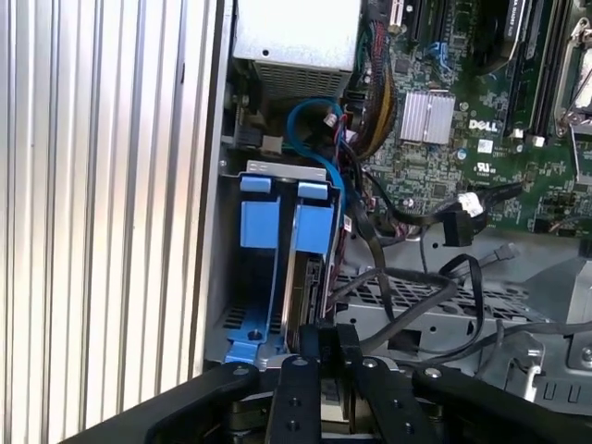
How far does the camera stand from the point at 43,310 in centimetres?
37.7

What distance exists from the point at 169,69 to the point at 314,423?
0.353 m

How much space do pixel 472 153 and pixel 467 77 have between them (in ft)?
0.220

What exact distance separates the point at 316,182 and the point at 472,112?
0.207 meters

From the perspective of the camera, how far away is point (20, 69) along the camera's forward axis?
0.346m

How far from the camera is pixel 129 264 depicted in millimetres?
372

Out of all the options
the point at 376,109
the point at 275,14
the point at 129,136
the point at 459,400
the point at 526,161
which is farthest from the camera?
the point at 129,136

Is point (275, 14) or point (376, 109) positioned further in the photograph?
point (376, 109)

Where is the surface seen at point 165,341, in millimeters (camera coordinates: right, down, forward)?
(-139, 122, 384)

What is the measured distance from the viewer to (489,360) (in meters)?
0.250

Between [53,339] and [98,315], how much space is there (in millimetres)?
56

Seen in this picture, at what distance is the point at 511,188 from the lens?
0.333 m

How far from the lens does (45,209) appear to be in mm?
364

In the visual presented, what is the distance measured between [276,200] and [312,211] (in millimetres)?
22

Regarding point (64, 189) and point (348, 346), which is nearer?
point (348, 346)

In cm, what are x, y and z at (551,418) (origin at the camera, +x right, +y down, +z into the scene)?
(5.8, 4.4, 8.3)

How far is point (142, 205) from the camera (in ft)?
1.196

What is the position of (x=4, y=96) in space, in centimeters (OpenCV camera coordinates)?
(-28.3, -12.5, 35.0)

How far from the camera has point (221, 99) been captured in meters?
0.183

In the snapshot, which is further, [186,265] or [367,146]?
[186,265]

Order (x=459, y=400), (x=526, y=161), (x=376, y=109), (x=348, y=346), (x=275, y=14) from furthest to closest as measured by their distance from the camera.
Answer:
(x=526, y=161)
(x=376, y=109)
(x=275, y=14)
(x=348, y=346)
(x=459, y=400)

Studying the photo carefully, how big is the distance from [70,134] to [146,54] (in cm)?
10.8

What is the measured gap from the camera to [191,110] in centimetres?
35.4
